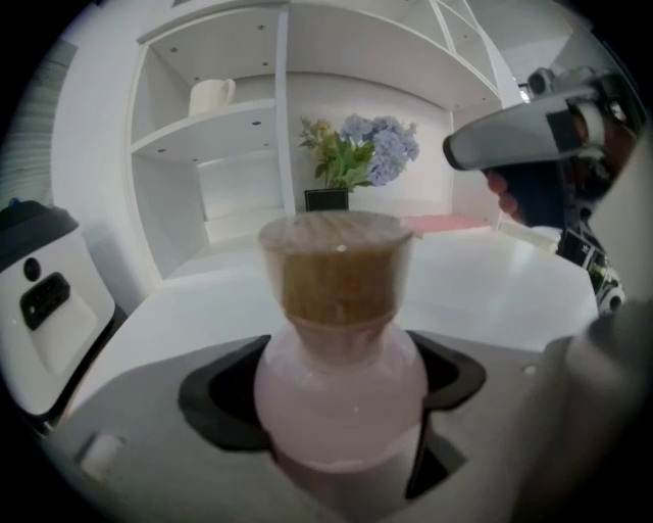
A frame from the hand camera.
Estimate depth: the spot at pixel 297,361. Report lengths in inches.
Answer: 3 in
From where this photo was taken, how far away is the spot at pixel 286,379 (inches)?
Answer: 3 in
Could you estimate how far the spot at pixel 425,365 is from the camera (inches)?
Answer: 3 in
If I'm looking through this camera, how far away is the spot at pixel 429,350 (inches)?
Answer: 3 in
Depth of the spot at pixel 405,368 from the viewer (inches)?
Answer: 3 in
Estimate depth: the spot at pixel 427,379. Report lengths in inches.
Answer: 3 in
